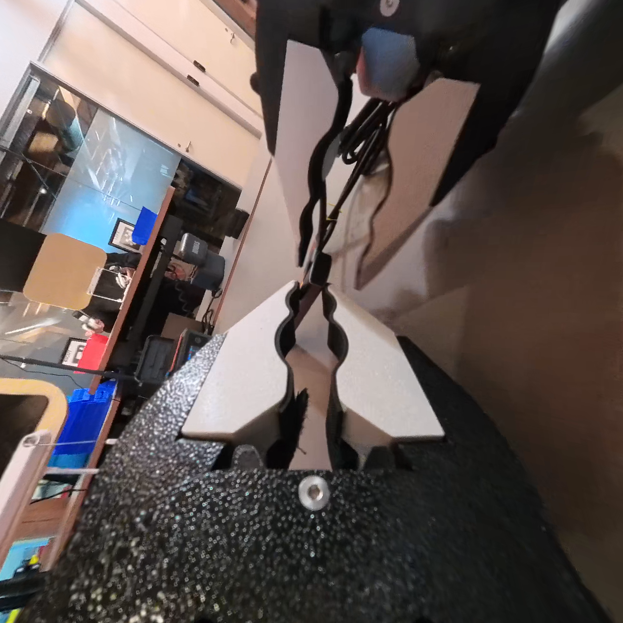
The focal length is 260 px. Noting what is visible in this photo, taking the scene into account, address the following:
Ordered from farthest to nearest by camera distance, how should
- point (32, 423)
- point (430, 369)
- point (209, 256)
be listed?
point (209, 256) > point (32, 423) > point (430, 369)

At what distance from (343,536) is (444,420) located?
38mm

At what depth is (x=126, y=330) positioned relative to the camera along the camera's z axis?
148.8cm

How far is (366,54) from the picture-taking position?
0.107m

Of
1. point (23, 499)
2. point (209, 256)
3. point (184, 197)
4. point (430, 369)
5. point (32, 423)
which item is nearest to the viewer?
point (430, 369)

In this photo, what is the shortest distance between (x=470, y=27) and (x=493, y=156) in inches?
2.98

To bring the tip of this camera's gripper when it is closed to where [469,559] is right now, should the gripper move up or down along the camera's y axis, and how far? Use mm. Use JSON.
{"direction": "down", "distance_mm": 55}

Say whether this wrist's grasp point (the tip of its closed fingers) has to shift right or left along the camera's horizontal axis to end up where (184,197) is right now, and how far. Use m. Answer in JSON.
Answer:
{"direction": "left", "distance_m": 1.769}

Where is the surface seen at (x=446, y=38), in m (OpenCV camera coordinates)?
(0.043, -0.087, 0.083)

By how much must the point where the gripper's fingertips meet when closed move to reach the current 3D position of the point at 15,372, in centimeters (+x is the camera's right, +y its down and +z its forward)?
(-313.5, 66.3, 261.8)

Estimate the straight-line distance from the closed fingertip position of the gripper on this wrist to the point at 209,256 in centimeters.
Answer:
43.7

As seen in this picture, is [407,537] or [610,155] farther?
[610,155]

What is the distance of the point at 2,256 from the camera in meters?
1.107

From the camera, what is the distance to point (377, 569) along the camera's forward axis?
0.041 m

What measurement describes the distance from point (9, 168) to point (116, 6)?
2262 mm

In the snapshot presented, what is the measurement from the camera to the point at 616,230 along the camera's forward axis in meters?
0.092

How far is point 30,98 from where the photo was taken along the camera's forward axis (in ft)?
9.008

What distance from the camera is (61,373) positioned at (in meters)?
2.825

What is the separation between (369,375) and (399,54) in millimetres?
124

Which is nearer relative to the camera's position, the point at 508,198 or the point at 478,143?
the point at 478,143

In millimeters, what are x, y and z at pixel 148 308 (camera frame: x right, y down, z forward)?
(-925, -16, 1487)

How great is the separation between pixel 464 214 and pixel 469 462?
129mm

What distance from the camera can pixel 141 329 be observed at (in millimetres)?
1479

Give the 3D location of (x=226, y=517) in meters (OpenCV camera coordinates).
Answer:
(-0.015, 0.037, 0.046)

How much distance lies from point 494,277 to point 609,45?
10.8 centimetres

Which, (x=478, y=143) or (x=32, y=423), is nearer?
(x=478, y=143)

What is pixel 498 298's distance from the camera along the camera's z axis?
0.377 feet
